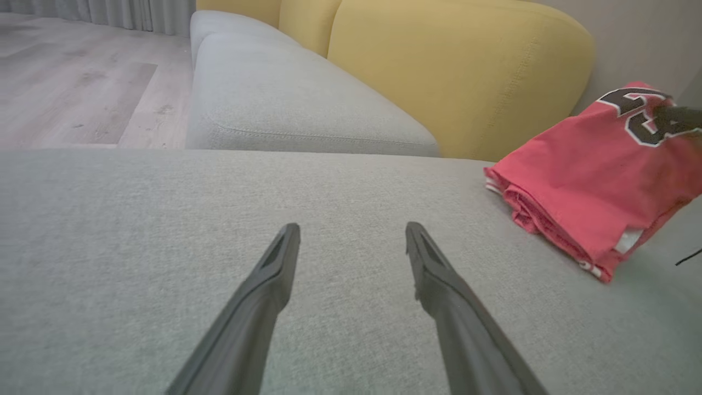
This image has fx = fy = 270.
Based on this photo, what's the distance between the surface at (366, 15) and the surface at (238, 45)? around 52.6 centimetres
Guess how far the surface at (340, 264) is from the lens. around 18.5 centimetres
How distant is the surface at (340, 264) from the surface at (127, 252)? around 12.9 centimetres
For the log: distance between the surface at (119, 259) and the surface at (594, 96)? around 98.2 centimetres
